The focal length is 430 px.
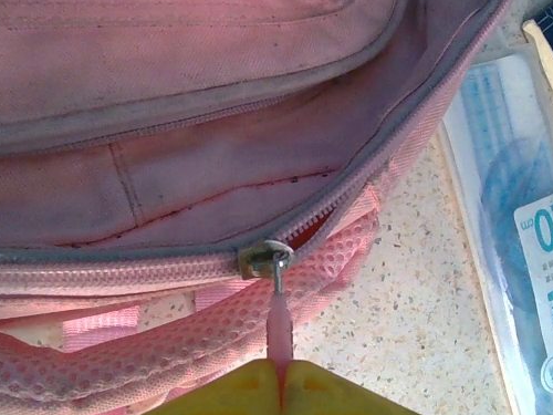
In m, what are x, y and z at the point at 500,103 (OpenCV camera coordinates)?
(0.131, -0.060, 0.253)

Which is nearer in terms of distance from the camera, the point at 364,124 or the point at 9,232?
the point at 9,232

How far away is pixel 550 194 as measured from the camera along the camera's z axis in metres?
0.254

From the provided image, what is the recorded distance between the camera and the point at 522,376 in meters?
0.235

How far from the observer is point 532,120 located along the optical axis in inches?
10.33

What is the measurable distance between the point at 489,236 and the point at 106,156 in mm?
203

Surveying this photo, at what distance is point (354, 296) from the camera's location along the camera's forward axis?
0.674 ft

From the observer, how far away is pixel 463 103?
241 mm

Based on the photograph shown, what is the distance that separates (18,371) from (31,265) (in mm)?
30

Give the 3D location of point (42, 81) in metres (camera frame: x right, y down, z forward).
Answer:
(-0.061, -0.033, 0.112)

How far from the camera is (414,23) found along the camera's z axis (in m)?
0.173

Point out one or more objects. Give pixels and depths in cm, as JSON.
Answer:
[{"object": "metal slider", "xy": [265, 259], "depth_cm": 9.9}]

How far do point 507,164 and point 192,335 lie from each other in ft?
0.705

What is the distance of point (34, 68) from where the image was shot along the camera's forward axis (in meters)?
0.111

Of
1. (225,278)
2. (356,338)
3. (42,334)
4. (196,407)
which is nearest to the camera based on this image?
(196,407)

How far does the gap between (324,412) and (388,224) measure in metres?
0.157

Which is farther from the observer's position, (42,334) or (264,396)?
(42,334)

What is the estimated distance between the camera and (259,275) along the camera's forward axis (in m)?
0.100
